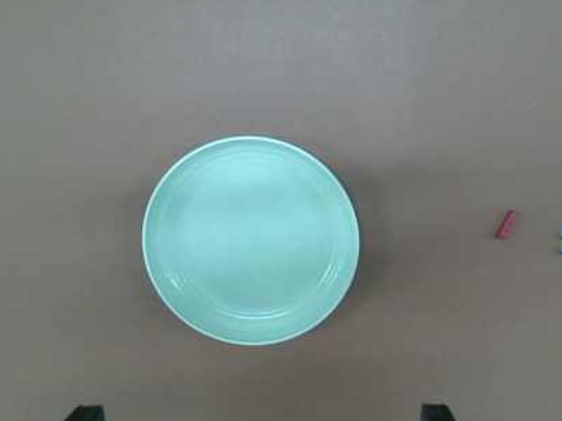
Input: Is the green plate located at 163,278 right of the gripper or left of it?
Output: Left
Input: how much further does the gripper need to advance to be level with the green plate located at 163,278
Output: ~0.335 m
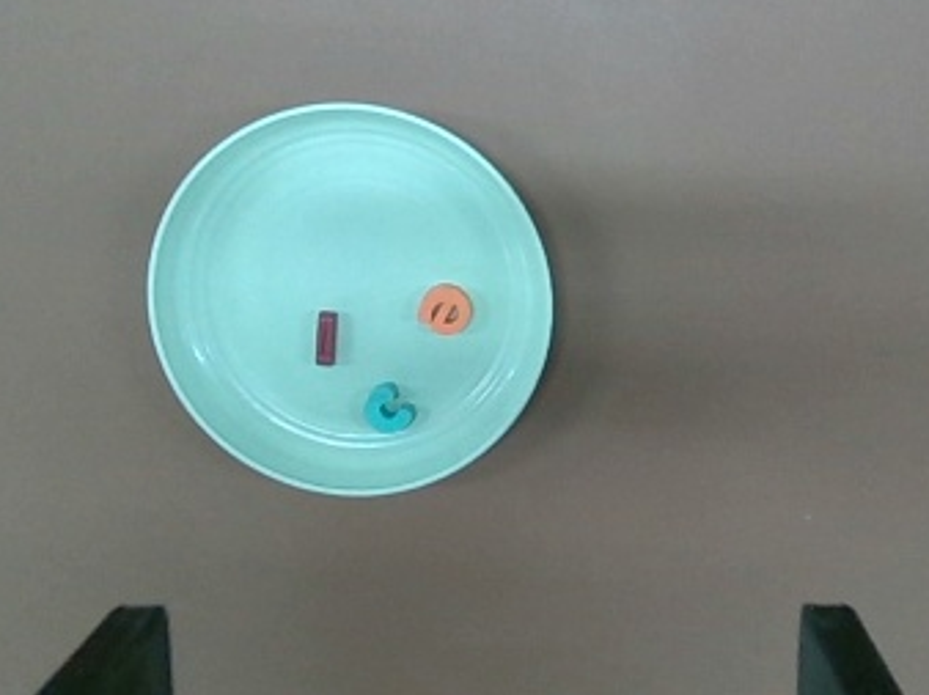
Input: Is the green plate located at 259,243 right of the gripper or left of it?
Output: Left
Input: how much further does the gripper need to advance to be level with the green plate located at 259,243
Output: ~0.372 m
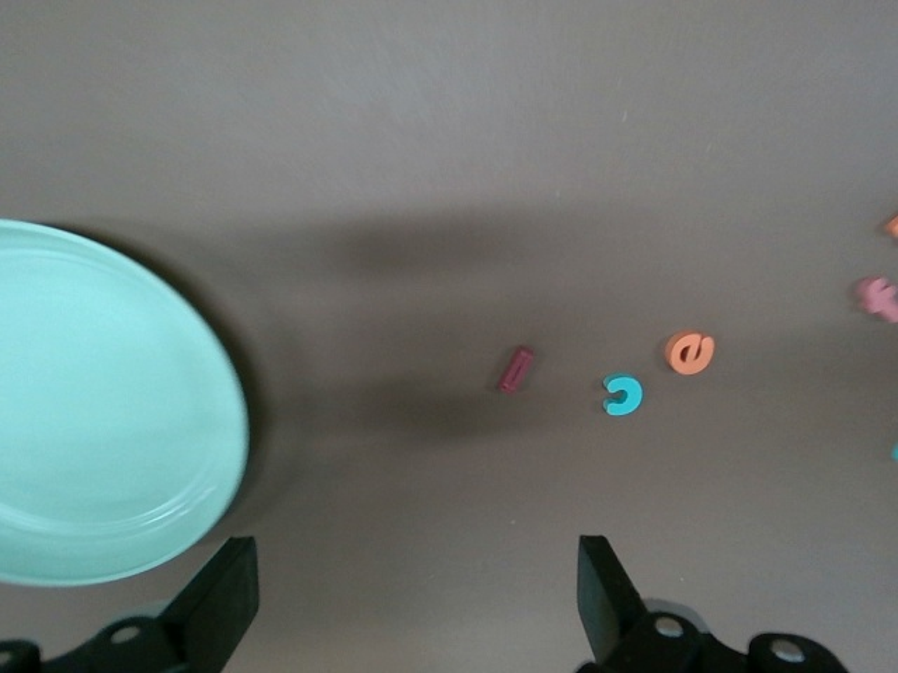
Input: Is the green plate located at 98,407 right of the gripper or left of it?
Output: Left
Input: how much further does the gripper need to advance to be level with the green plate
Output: ~0.123 m
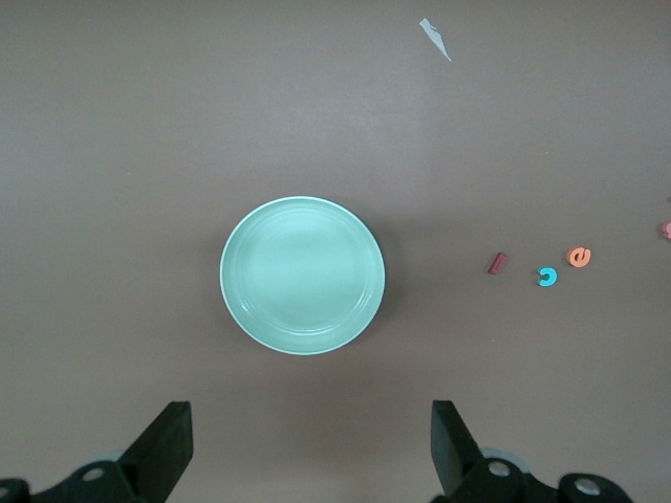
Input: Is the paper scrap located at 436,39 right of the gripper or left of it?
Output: Right
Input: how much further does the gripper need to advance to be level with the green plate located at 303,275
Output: ~0.345 m
